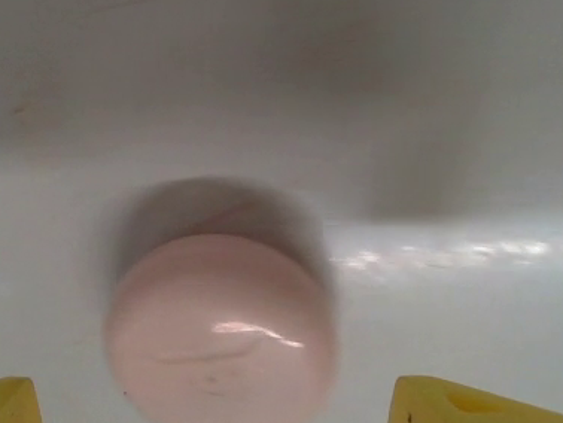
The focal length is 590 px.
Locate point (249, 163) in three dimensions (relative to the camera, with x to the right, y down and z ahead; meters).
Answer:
(-0.007, -0.010, 0.119)

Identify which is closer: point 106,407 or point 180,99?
point 180,99

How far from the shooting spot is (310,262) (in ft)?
0.42

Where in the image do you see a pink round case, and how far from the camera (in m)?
(221, 338), 0.114 m

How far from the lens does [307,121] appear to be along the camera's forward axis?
0.11 meters

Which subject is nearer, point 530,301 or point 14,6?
point 14,6

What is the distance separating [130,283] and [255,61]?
0.168 ft

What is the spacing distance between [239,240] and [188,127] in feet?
0.08

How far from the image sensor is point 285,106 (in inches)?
4.45

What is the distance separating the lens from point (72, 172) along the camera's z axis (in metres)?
0.12

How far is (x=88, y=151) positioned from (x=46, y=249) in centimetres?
2.8

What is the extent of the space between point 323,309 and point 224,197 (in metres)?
0.03

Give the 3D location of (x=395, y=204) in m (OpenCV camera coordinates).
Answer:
(0.022, -0.001, 0.120)

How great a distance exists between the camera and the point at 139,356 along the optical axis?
0.12m

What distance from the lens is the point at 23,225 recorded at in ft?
0.42

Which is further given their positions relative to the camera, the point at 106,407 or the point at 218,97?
the point at 106,407

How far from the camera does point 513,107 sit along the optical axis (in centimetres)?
11.1

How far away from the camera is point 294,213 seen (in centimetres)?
12.3
